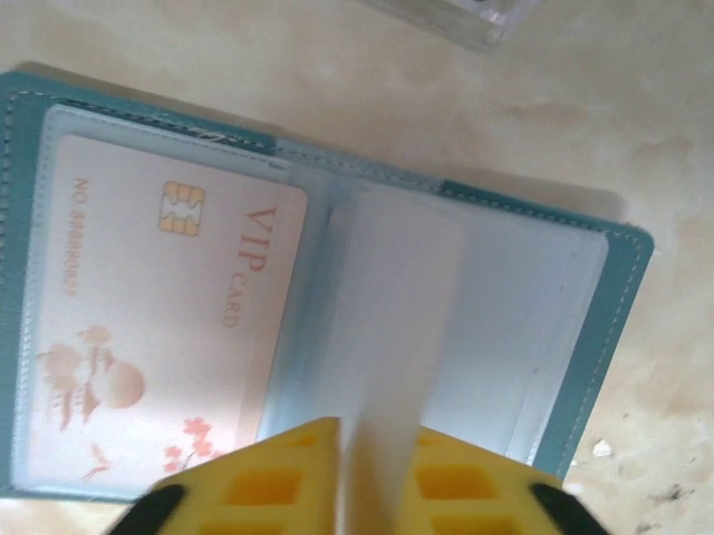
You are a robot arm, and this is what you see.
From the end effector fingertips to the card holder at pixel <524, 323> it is 6 cm.
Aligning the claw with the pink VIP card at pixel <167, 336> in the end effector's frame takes 4 cm to the left and 1 cm up.
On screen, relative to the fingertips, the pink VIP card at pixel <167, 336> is higher.
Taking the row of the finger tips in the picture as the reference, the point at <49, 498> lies below it.
